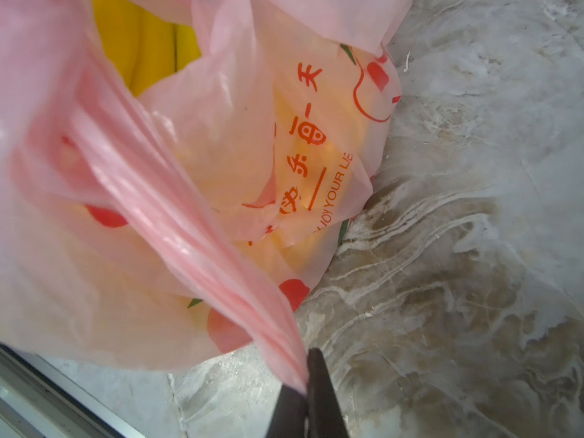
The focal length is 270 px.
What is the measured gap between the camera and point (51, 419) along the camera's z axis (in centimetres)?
21.8

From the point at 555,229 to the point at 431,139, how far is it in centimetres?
8.9

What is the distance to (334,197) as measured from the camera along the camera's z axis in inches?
5.65

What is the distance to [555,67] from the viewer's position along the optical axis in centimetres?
17.1

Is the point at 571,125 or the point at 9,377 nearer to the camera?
the point at 571,125

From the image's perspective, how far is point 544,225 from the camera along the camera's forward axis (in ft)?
0.506

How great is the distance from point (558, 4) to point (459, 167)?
0.139 m

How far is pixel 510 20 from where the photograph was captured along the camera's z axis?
18.7 cm

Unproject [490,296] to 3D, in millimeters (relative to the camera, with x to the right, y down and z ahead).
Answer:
(119, 43, 155)

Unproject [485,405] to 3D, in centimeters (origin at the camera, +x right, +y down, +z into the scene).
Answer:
(10.8, 9.7, 14.5)

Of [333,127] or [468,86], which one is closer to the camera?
[333,127]

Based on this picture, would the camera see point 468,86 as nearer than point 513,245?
No

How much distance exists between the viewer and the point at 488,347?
0.491 ft

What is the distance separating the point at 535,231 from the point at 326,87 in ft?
0.497

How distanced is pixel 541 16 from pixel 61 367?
0.443 meters

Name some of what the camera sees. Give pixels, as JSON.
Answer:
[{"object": "twisted bag handle", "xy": [196, 240]}, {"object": "yellow banana", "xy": [133, 35]}]

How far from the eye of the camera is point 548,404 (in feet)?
0.451

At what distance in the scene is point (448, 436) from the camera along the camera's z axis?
146 mm
